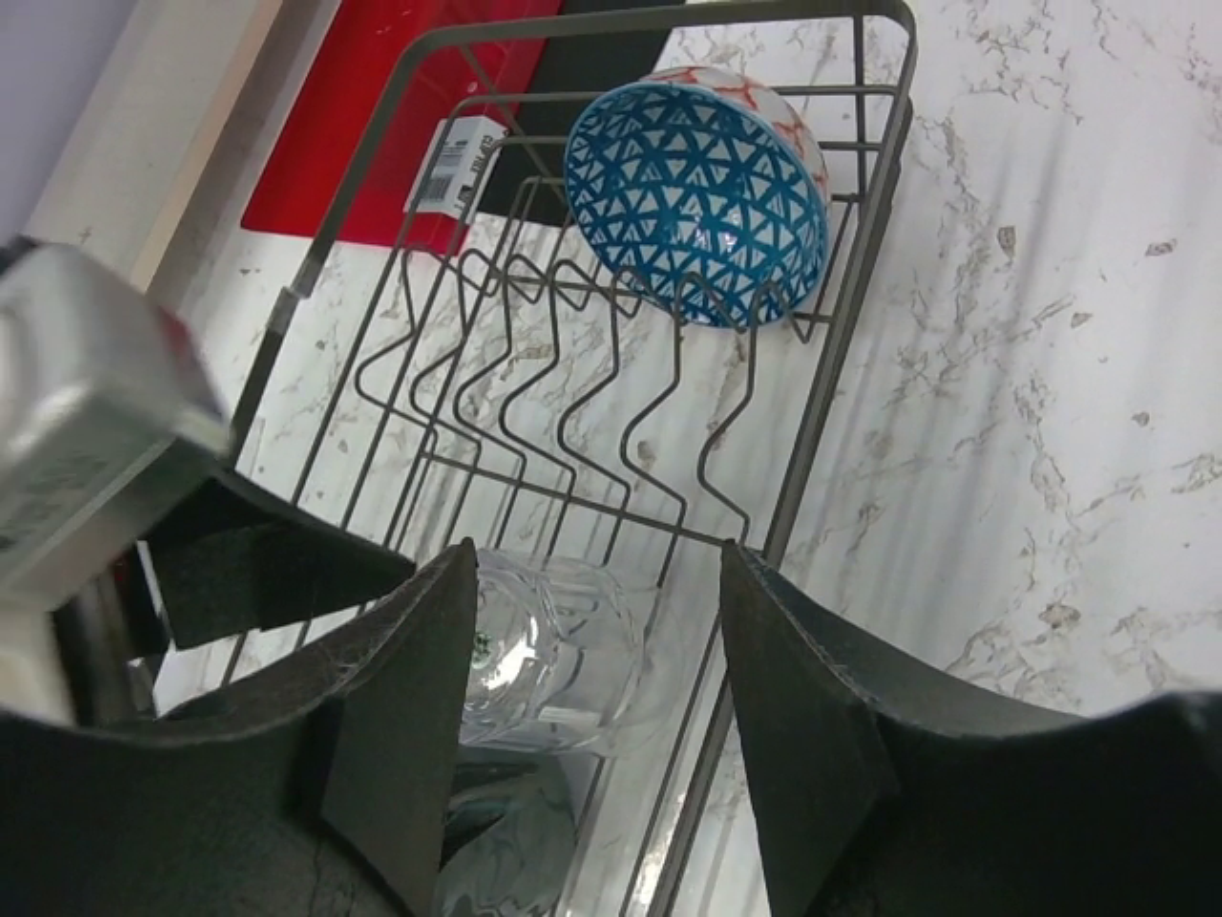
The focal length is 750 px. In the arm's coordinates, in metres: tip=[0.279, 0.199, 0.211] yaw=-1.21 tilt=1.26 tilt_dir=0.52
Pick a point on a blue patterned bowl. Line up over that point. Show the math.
Blue patterned bowl: at (694, 170)
Going straight down, the gripper lands at: (811, 654)
Error right in the image ≈ -0.019 m
Error up in the image ≈ 0.211 m
Image right, in the arm's axes = (cos(yaw), sin(yaw)) = (cos(-1.21), sin(-1.21)) = (0.353, -0.936)
Image up, in the arm's axes = (-sin(yaw), cos(yaw)) = (0.936, 0.353)
Move = error right · image right + error up · image up = -0.019 · (0.353, -0.936) + 0.211 · (0.936, 0.353) = (0.191, 0.092) m
Target = tip + move = (0.279, 0.199) + (0.191, 0.092) = (0.470, 0.291) m
Length of the move = √(0.191² + 0.092²) = 0.212 m
Lined up before the move (within 0.02 m)? 0.212 ≥ 0.02, so no
